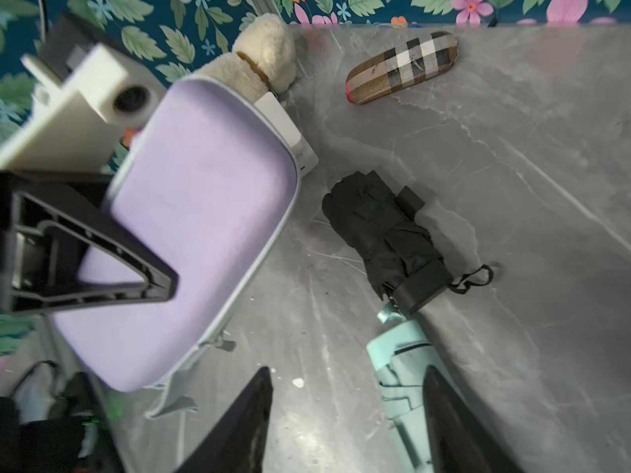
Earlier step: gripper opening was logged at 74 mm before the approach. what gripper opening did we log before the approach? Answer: 74 mm
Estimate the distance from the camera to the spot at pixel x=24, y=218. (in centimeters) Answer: 14.7cm.
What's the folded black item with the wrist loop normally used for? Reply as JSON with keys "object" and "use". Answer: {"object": "folding umbrella", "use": "keeping rain or sun off a person"}
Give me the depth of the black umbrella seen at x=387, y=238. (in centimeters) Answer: 26.2cm.
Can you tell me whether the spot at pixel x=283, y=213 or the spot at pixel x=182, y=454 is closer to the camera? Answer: The spot at pixel x=283, y=213.
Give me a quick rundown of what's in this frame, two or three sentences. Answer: A black folded umbrella and a teal one lie on a grey marbled surface, with a plaid case near the top. On the left, a black gripper is at a lavender rounded panel or case, with white hardware and a cream plush toy behind it. Dark gripper fingers poke in at the bottom edge, and there's floral-patterned material along the top.
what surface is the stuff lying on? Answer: Grey marble-look surface
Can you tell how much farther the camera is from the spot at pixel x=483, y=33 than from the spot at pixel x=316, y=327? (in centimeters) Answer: 4.8cm.
